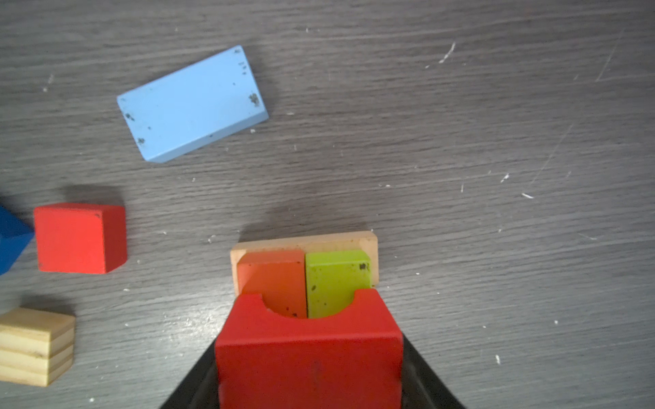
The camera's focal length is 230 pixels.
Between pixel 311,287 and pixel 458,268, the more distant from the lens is pixel 458,268.
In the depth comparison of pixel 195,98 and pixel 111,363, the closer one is pixel 195,98.
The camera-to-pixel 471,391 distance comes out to 0.15 meters.
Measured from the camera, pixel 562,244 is 0.13 meters away.
